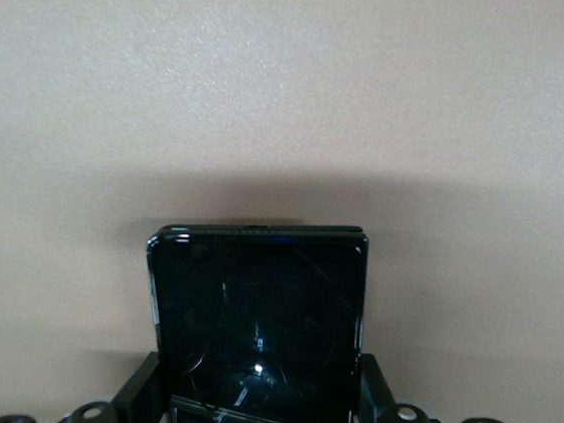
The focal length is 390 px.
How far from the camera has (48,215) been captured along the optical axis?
5.60 inches

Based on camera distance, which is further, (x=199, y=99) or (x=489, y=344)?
(x=489, y=344)

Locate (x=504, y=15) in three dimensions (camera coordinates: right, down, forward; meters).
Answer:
(0.078, -0.069, 0.136)

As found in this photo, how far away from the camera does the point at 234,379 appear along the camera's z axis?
0.13 metres

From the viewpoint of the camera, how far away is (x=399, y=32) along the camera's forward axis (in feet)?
0.45

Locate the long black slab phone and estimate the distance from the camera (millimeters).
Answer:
(258, 322), 128 millimeters

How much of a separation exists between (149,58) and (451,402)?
0.18 metres

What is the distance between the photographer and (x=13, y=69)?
0.436 ft

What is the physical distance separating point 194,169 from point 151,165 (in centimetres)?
1.5

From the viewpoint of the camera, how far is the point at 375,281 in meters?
0.15

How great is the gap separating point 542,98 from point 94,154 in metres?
0.16

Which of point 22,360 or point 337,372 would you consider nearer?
point 337,372

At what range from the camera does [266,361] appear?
131 mm

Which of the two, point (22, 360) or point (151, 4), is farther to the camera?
point (22, 360)

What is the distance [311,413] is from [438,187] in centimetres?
9.6

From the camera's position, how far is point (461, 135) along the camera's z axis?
144mm

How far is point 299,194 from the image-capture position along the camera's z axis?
14.5 cm

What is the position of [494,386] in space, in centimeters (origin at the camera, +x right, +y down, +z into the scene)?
(9.2, 7.6, 16.4)
